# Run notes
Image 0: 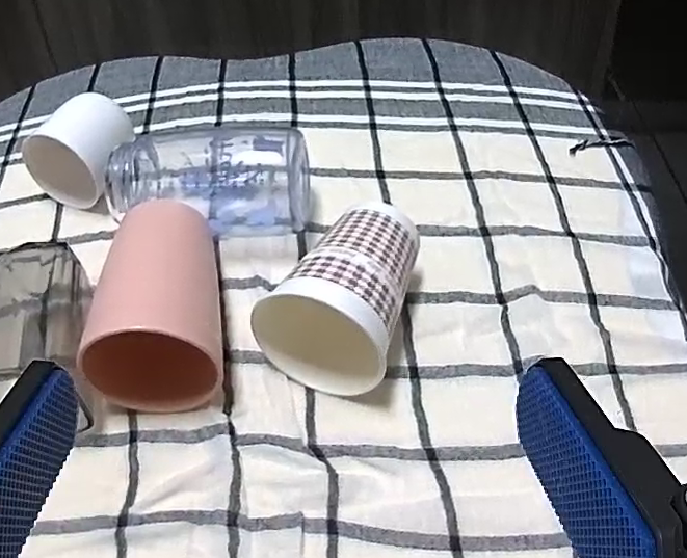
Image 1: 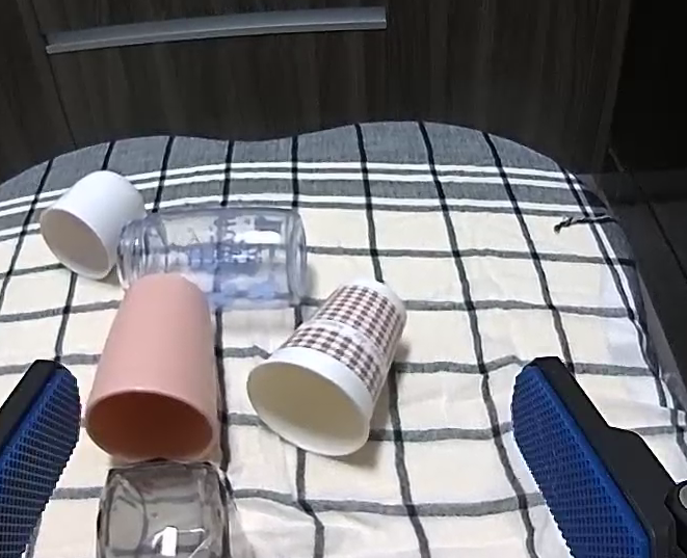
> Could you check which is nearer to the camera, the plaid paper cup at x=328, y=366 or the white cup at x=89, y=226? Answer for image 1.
That's the plaid paper cup.
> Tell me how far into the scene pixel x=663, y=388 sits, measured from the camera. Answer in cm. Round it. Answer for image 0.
It's 33 centimeters away.
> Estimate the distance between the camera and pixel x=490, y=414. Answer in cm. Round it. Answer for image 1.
About 38 centimeters.
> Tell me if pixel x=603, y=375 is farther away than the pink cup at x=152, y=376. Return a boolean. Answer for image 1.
True
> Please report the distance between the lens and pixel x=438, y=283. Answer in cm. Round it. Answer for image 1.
I'd estimate 47 centimeters.
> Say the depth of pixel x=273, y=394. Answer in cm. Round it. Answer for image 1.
36 centimeters from the camera.
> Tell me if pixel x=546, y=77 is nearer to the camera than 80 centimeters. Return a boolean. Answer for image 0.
True
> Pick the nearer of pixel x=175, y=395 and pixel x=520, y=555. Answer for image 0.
pixel x=520, y=555
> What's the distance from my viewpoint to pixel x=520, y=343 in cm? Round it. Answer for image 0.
Depth: 36 centimeters.
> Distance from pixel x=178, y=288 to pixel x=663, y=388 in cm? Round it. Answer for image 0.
Roughly 27 centimeters.
